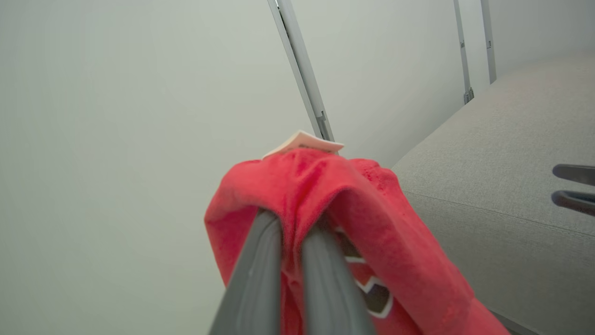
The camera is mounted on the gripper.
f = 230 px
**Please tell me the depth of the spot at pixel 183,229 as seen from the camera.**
57.3 cm

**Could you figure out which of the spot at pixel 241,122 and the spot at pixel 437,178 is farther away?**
The spot at pixel 241,122

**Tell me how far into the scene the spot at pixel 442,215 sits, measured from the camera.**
44.1 cm

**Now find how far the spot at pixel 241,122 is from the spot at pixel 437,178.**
49.3 cm

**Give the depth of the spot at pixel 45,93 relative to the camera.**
40.0 cm

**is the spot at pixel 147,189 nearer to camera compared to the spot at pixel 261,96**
Yes

